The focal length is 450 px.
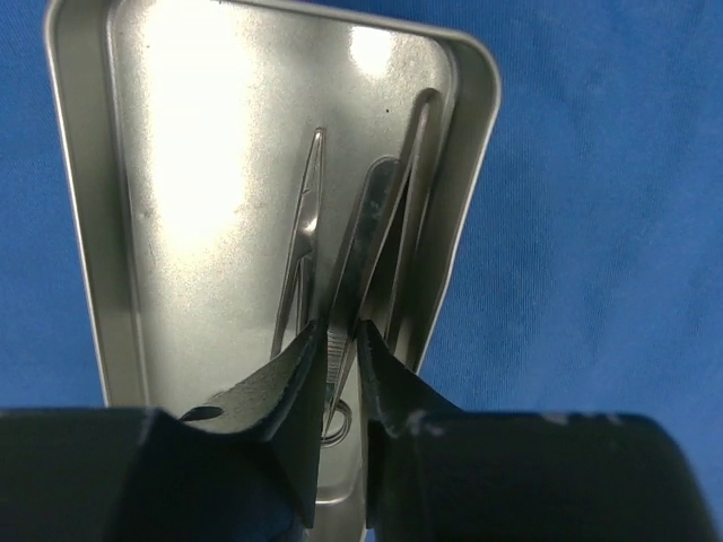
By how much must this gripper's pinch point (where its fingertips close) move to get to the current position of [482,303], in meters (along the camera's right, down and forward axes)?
(0.047, -0.008, 0.003)

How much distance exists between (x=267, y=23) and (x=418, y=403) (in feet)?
0.298

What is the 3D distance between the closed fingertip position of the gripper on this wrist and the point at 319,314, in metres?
0.010

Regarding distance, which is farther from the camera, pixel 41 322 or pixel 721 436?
pixel 721 436

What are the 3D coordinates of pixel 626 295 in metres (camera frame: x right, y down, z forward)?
(0.094, 0.007, 0.156)

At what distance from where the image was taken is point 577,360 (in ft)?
0.559

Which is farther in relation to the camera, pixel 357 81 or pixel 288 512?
pixel 357 81

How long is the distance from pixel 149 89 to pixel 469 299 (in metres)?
0.113

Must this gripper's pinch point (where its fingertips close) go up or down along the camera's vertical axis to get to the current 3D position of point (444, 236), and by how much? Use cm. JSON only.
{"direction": "up", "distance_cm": 2.8}

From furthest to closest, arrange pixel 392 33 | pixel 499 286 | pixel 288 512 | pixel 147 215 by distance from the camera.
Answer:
pixel 499 286 → pixel 147 215 → pixel 392 33 → pixel 288 512

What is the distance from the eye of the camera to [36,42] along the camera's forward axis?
10.2 centimetres

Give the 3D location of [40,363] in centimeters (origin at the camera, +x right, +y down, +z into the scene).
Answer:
(-10.8, 3.0, 14.9)

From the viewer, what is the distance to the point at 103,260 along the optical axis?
12.1 centimetres

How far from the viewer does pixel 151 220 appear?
0.126 metres

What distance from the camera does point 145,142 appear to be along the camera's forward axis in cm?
11.5

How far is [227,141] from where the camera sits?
0.117 meters

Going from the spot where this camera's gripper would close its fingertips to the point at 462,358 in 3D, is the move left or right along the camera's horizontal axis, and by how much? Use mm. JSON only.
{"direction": "right", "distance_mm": 43}

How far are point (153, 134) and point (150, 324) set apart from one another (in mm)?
62

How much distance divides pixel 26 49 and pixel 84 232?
4.4cm

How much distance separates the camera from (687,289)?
0.157 metres

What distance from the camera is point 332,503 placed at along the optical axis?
0.205m

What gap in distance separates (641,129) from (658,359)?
98 millimetres

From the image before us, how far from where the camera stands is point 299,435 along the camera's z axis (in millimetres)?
84

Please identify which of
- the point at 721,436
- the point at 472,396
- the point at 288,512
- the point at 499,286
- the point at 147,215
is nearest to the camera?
the point at 288,512

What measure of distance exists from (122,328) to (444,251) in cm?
10.1

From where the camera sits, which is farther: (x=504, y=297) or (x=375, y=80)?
(x=504, y=297)

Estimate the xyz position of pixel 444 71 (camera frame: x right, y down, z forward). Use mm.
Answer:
(21, -51, 111)
